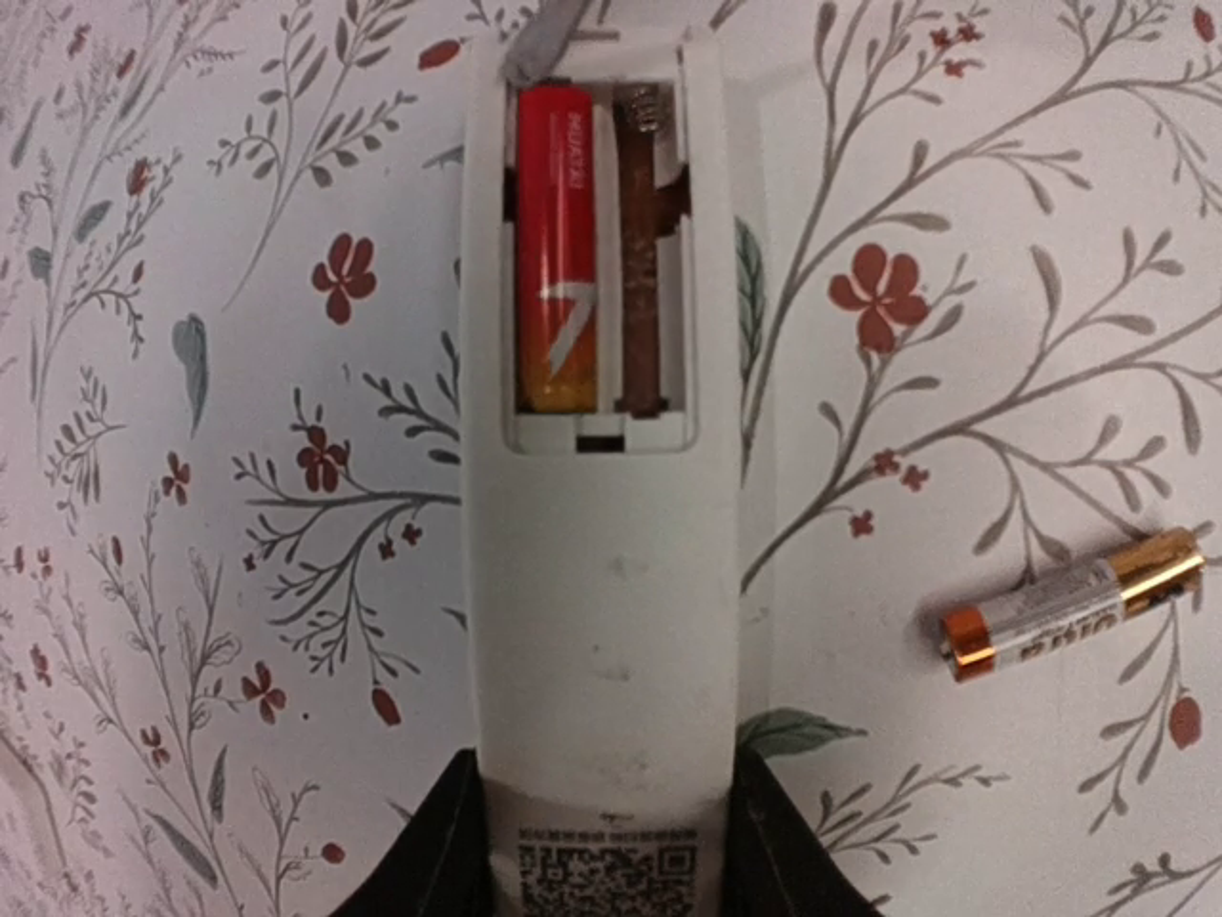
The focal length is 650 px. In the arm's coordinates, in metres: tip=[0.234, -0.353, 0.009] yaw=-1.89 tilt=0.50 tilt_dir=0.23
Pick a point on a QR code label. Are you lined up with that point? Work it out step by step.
QR code label: pixel (600, 874)
Where the gripper would land: (622, 753)
Gap right in the image ≈ 0.003 m
Gap up in the image ≈ -0.009 m
Image right, in the arm's axes = (cos(yaw), sin(yaw)) = (cos(-1.89), sin(-1.89)) = (-0.314, -0.949)
Image up, in the arm's axes = (-sin(yaw), cos(yaw)) = (0.949, -0.314)
Move = gap right × image right + gap up × image up = 0.003 × (-0.314, -0.949) + (-0.009) × (0.949, -0.314) = (-0.009, 0.000) m
Target = tip + move = (0.234, -0.353) + (-0.009, 0.000) = (0.225, -0.353) m
Length of the move = √((-0.009)² + 0.000²) = 0.009 m
Lined up (within 0.02 m)? 0.009 < 0.02, so yes
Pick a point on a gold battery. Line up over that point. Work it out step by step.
Gold battery: pixel (1079, 600)
Where the gripper would land: (622, 753)
Gap right in the image ≈ 0.069 m
Gap up in the image ≈ 0.030 m
Image right, in the arm's axes = (cos(yaw), sin(yaw)) = (cos(-1.89), sin(-1.89)) = (-0.314, -0.949)
Image up, in the arm's axes = (-sin(yaw), cos(yaw)) = (0.949, -0.314)
Move = gap right × image right + gap up × image up = 0.069 × (-0.314, -0.949) + 0.030 × (0.949, -0.314) = (0.007, -0.075) m
Target = tip + move = (0.234, -0.353) + (0.007, -0.075) = (0.241, -0.428) m
Length of the move = √(0.007² + (-0.075)²) = 0.075 m
Lined up before the move (within 0.02 m)? 0.075 ≥ 0.02, so no
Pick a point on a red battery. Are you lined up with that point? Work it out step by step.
Red battery: pixel (558, 243)
Where the gripper would land: (622, 753)
Gap right in the image ≈ -0.002 m
Gap up in the image ≈ 0.077 m
Image right, in the arm's axes = (cos(yaw), sin(yaw)) = (cos(-1.89), sin(-1.89)) = (-0.314, -0.949)
Image up, in the arm's axes = (-sin(yaw), cos(yaw)) = (0.949, -0.314)
Move = gap right × image right + gap up × image up = -0.002 × (-0.314, -0.949) + 0.077 × (0.949, -0.314) = (0.074, -0.022) m
Target = tip + move = (0.234, -0.353) + (0.074, -0.022) = (0.308, -0.375) m
Length of the move = √(0.074² + (-0.022)²) = 0.077 m
Lined up (within 0.02 m)? 0.077 ≥ 0.02, so no
